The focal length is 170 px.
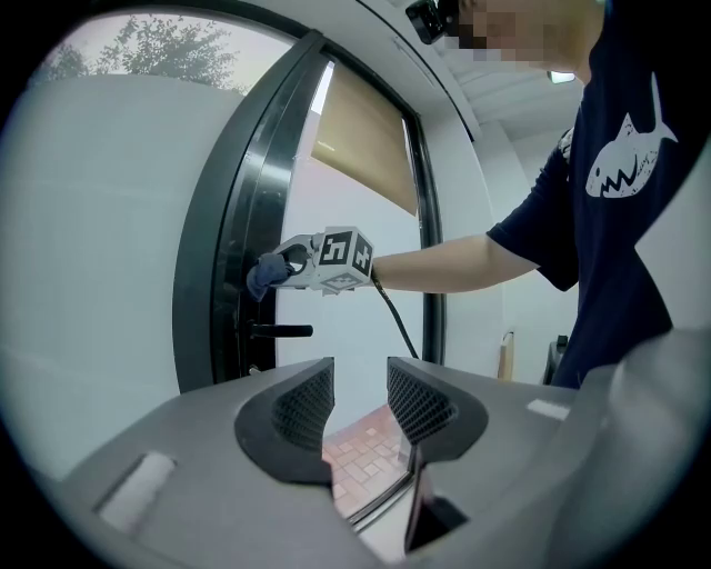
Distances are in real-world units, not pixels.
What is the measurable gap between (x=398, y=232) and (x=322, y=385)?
2.219ft

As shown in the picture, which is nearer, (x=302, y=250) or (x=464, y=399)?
(x=464, y=399)

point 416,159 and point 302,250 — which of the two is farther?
point 416,159

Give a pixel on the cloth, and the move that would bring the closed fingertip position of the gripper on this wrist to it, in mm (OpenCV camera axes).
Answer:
[267, 272], offset (-153, -70, 141)

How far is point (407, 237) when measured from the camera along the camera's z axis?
0.716m

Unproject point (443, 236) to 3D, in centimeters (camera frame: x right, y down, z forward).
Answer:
(47.0, -25.6, 83.4)

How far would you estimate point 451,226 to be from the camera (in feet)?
2.648

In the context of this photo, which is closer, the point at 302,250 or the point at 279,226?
the point at 302,250

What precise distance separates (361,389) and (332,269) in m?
0.462

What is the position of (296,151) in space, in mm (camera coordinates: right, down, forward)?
(-170, -367, 382)

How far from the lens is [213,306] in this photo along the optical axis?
0.232 metres

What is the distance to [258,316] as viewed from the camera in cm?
30.9

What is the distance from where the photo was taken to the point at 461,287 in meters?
0.266

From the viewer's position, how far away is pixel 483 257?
0.773ft

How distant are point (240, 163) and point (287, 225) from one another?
170 millimetres

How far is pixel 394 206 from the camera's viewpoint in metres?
0.670

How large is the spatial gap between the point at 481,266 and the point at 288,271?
0.326 m

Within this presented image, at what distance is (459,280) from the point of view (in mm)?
257

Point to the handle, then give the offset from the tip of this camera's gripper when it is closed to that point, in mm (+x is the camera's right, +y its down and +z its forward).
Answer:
[277,330], offset (-157, 35, 179)
